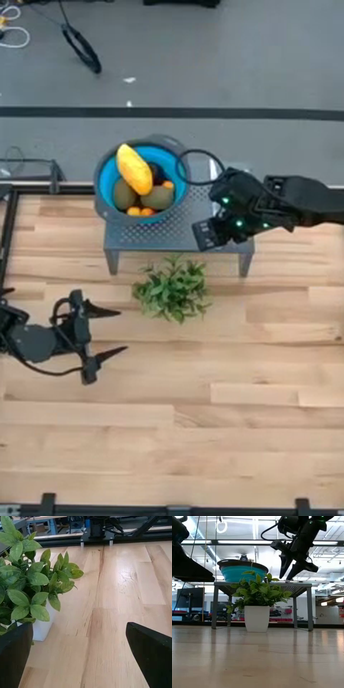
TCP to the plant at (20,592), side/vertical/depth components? The move that takes the tool tip to the plant at (20,592), in its own frame, is 0.061 metres to the left, 0.009 metres up and 0.067 metres forward.
